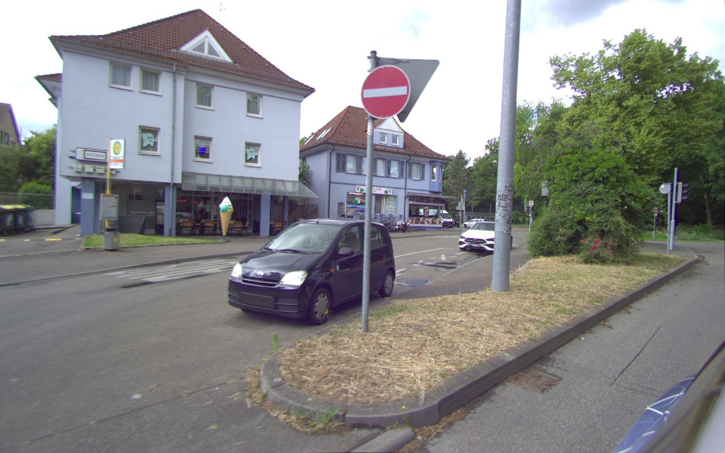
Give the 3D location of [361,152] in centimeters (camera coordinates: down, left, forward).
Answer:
(-612, -38, 3417)

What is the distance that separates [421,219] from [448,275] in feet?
92.8

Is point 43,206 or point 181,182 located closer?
point 181,182

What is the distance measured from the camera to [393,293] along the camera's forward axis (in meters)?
36.6

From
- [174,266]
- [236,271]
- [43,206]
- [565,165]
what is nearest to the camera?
[236,271]

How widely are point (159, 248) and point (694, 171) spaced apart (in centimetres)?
5447

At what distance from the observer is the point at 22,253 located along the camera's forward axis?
11.0 m

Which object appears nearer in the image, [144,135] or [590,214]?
[590,214]

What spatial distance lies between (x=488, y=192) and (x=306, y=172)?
52506mm

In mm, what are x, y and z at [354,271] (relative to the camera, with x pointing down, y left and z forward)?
(776, 49, 6104)

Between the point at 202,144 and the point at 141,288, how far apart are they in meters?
19.0

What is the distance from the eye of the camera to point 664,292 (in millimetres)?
8050

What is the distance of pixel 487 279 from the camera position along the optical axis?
8569mm

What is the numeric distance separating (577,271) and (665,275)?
212 cm

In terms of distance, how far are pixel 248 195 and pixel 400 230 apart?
1358 centimetres

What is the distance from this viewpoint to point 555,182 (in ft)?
44.0

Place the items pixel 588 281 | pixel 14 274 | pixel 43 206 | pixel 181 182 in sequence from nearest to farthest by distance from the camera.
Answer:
1. pixel 588 281
2. pixel 14 274
3. pixel 181 182
4. pixel 43 206

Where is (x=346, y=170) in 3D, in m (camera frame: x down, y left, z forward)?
(-4.42, 1.05, 33.40)

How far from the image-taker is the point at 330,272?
213 inches

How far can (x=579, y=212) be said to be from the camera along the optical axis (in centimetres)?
1184

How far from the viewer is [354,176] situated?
33.9 m

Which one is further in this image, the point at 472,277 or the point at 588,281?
the point at 472,277

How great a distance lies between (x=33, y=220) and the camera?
69.0ft
